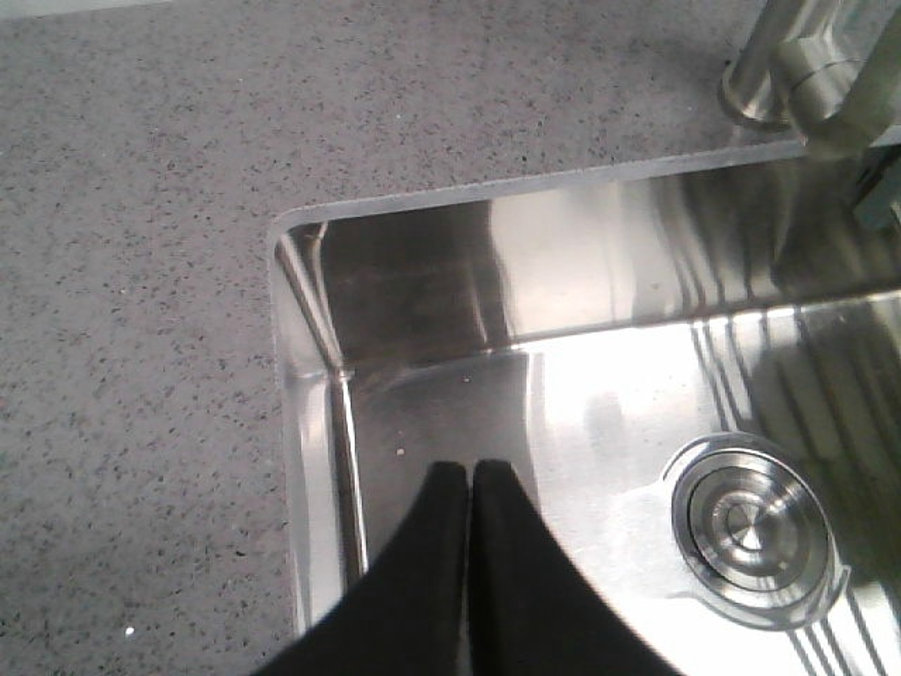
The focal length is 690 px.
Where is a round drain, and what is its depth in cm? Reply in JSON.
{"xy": [749, 521], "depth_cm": 48.7}
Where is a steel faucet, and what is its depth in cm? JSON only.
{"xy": [798, 73], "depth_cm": 34.3}
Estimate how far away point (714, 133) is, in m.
0.391
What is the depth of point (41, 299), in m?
0.338
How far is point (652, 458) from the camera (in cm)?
50.5
